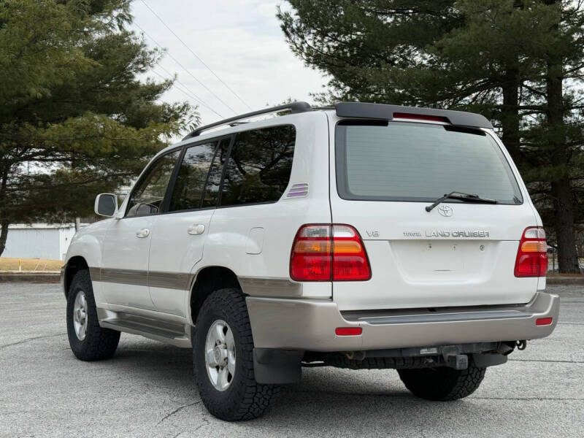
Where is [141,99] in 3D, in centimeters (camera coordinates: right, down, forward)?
(-491, -391, 2500)

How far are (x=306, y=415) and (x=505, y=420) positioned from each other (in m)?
1.33

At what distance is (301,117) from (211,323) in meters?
1.48

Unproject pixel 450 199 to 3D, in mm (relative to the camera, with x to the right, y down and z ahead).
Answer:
(988, -120, 4750)

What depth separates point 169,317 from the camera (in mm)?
5766

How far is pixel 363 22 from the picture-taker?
819 inches

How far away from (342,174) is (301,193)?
0.88 feet

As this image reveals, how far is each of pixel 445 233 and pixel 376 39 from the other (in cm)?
1683

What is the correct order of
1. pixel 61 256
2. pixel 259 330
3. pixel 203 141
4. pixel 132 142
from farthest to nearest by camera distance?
pixel 61 256 > pixel 132 142 > pixel 203 141 > pixel 259 330

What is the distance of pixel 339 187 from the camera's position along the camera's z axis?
14.7 feet

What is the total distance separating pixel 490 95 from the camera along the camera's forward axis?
2162cm

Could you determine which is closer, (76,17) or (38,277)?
(76,17)

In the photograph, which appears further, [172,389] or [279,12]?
[279,12]

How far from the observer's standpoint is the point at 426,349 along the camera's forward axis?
14.8ft

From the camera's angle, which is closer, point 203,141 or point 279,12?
point 203,141

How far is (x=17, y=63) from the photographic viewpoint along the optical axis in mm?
16969

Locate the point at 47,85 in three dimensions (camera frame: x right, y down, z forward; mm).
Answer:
(-6309, -3432, 19656)

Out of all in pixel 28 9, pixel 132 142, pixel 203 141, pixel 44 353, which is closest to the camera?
pixel 203 141

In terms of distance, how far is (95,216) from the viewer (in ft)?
102

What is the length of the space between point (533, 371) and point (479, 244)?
8.41ft

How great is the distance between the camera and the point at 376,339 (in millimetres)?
4289

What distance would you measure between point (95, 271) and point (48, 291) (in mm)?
11272

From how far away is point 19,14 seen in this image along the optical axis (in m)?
16.4
